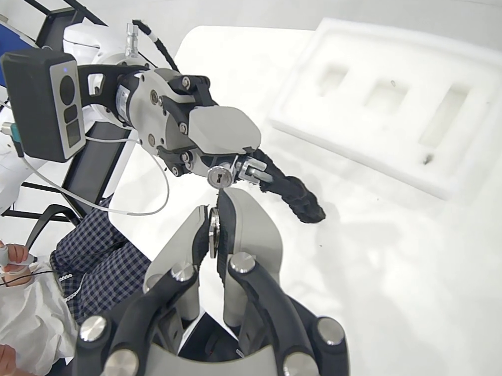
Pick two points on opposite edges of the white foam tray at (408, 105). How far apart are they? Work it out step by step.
Actual size ≈ 21.2 cm
Edge pixels: (365, 164), (421, 33)
Size in pixels = √((421 - 365)² + (164 - 33)²) = 142 px
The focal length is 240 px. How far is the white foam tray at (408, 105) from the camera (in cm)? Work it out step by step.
Depth = focal length × actual size / size in pixels = 240 × 21.2 / 142 = 35.8 cm
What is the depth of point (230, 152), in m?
0.167
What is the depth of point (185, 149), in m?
0.214
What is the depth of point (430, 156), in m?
0.313
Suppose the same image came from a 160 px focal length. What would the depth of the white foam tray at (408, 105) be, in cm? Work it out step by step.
Depth = focal length × actual size / size in pixels = 160 × 21.2 / 142 = 23.9 cm
